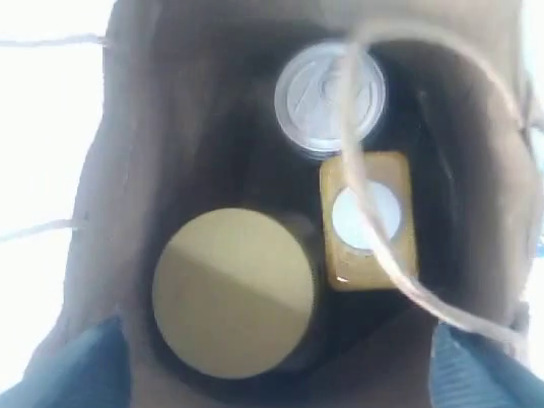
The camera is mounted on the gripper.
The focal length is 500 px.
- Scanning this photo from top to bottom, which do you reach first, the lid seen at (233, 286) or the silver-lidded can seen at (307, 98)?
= the silver-lidded can
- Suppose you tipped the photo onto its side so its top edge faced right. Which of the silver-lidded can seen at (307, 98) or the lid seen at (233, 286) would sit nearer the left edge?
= the lid
